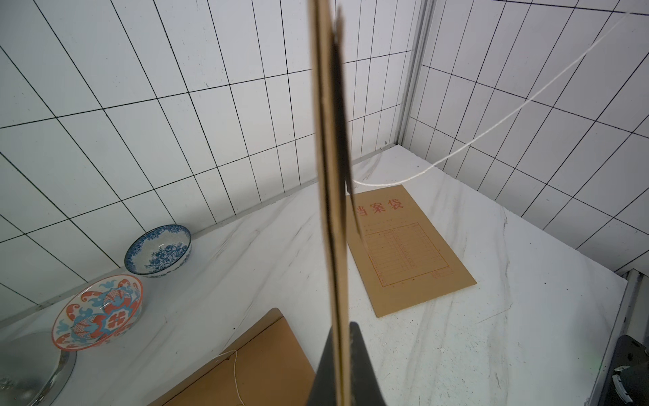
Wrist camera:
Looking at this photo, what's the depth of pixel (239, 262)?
~50.1 centimeters
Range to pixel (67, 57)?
~32.1 centimeters
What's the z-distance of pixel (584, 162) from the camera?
~53.0 centimeters
